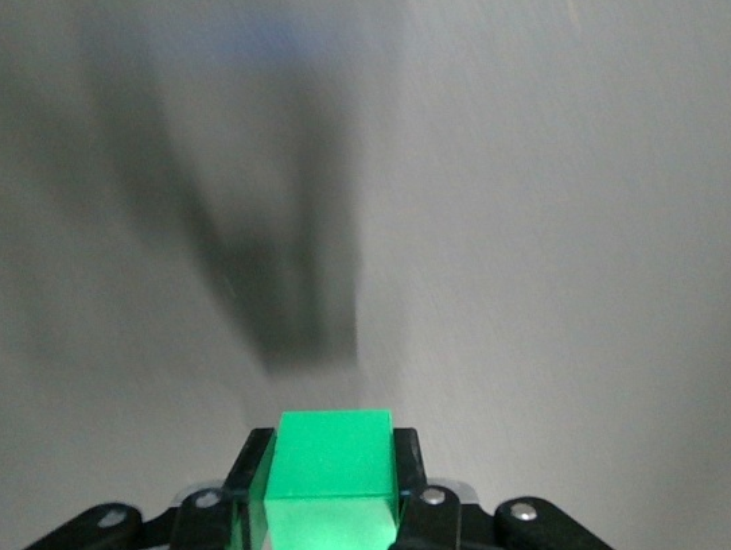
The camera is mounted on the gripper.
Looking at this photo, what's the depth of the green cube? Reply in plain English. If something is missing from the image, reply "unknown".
Somewhere near 0.130 m.
